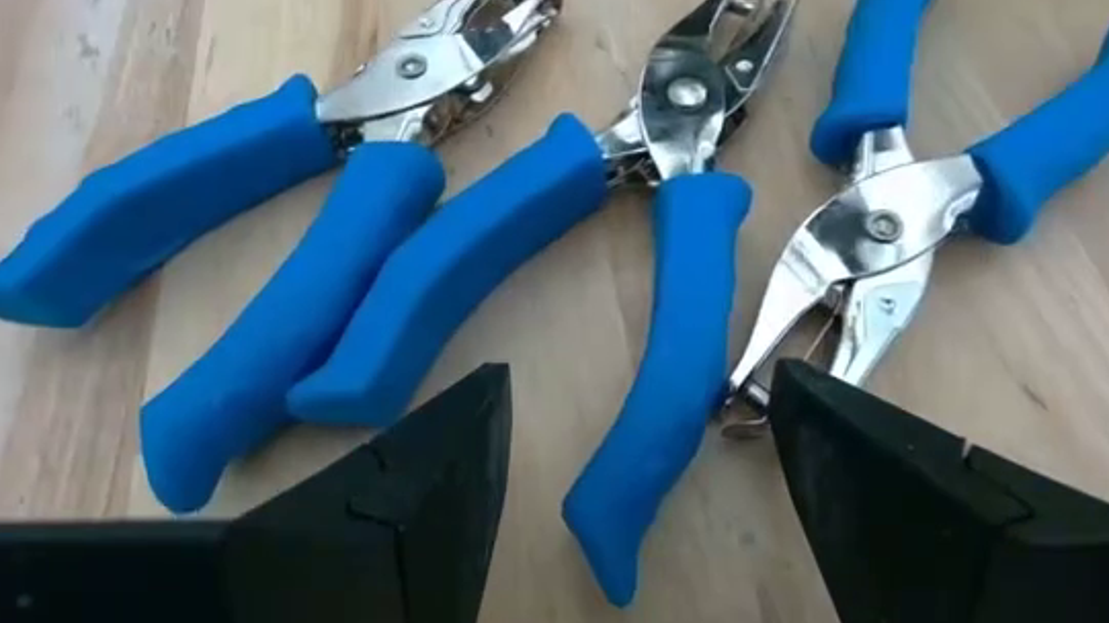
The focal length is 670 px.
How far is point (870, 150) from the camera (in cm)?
13.5
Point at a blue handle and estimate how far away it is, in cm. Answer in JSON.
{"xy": [648, 445], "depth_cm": 10.8}
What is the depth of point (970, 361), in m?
0.127
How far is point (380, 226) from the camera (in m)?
0.131
